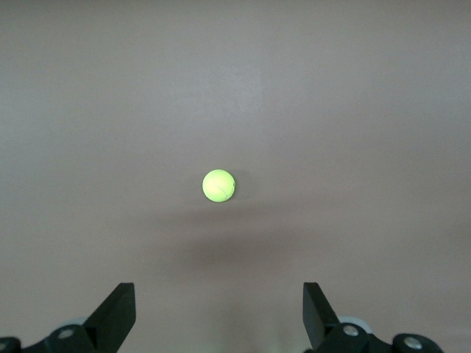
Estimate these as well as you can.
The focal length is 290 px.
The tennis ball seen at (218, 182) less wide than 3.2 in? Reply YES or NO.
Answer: YES
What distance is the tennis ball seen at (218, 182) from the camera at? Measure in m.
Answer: 0.554 m
